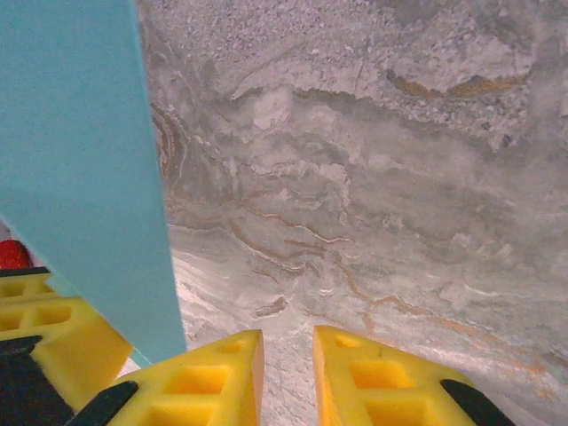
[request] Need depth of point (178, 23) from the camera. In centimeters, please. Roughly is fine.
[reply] 19 centimetres.
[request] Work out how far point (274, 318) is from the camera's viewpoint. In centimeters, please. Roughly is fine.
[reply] 17 centimetres.
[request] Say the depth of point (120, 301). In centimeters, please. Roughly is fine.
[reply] 12 centimetres.
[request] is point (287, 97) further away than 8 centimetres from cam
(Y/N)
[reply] Y.
